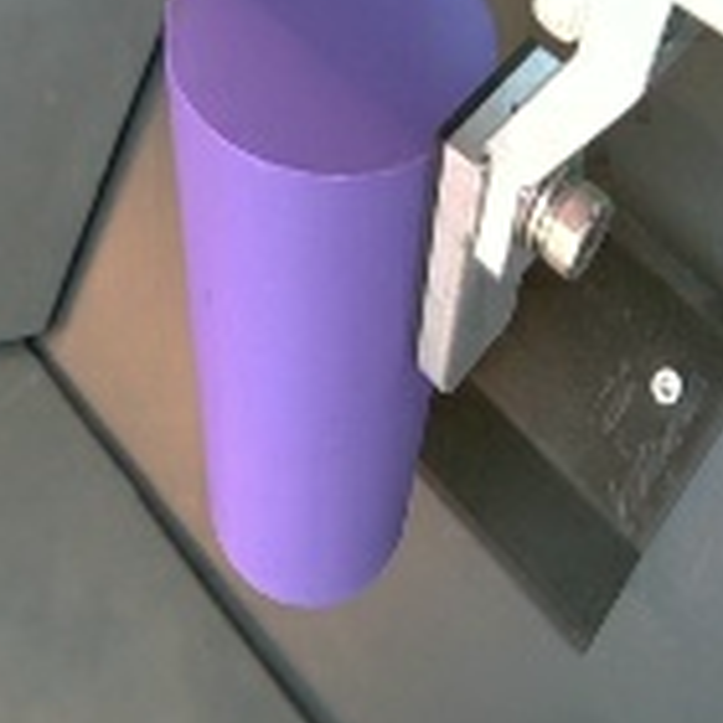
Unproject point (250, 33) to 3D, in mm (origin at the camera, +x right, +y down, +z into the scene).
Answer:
(-17, -36, 119)

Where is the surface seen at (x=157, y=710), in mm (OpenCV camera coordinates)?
(-97, 125, 376)

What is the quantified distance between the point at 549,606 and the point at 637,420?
64 mm

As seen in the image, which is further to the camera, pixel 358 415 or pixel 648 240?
pixel 648 240

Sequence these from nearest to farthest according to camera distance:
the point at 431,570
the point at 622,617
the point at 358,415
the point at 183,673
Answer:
the point at 358,415 → the point at 622,617 → the point at 431,570 → the point at 183,673

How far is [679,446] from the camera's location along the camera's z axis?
0.309m

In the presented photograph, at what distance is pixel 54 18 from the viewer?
1.260ft

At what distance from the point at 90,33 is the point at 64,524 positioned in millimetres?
188

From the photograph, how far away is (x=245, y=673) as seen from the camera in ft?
1.267

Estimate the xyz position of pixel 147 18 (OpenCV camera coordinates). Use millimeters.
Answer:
(-107, -128, 393)

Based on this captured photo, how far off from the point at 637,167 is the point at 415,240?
22.6 cm

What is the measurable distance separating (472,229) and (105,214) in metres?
0.357

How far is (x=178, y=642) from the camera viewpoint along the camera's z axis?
389 mm

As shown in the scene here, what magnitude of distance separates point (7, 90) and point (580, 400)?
294 mm

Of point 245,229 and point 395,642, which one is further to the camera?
point 395,642

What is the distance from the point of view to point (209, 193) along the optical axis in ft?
0.383

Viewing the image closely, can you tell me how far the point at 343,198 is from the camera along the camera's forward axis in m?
0.107

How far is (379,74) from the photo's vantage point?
115 millimetres

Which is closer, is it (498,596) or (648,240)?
(648,240)

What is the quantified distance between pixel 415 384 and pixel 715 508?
8.22 inches

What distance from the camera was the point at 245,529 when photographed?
171mm

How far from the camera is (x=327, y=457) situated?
0.489ft

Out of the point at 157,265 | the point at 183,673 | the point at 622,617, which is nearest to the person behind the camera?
the point at 622,617
